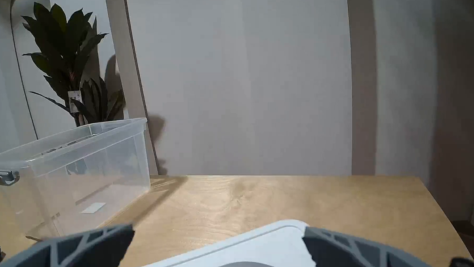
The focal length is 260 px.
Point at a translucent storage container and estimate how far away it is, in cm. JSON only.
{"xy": [89, 173], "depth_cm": 41.8}
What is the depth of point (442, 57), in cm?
112.0
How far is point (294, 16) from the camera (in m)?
1.152
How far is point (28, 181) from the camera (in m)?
0.342
